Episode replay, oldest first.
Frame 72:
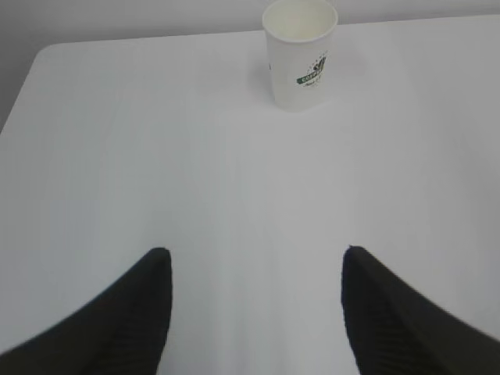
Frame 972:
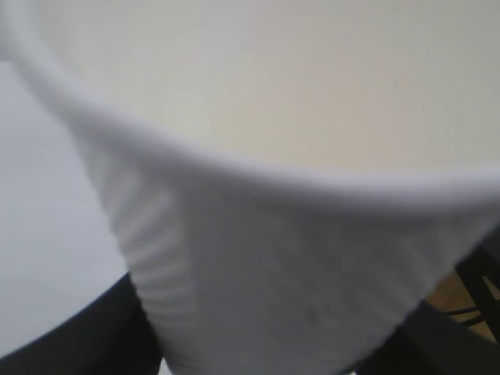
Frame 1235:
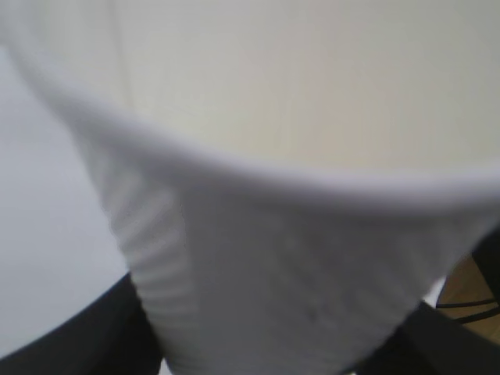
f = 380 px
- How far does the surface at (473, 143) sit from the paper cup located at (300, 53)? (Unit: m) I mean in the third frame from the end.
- That's roughly 0.235 m.
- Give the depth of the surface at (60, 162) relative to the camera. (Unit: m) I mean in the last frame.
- 0.358 m or so.
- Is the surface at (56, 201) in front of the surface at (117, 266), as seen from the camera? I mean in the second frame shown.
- No.
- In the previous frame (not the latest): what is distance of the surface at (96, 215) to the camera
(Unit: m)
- Roughly 0.348 m from the viewpoint.
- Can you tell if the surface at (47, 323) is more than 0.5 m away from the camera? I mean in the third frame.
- No.
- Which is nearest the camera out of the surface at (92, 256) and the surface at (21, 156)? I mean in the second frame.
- Closer: the surface at (92, 256)
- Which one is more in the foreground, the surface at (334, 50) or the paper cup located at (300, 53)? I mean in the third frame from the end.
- It looks like the paper cup located at (300, 53) is nearer.
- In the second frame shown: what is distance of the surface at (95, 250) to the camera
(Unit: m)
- The camera is 0.316 m from the surface at (95, 250).
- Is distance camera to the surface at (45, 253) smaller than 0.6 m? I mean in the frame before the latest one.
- Yes.
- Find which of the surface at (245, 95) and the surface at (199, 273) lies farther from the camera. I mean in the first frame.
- That would be the surface at (245, 95).
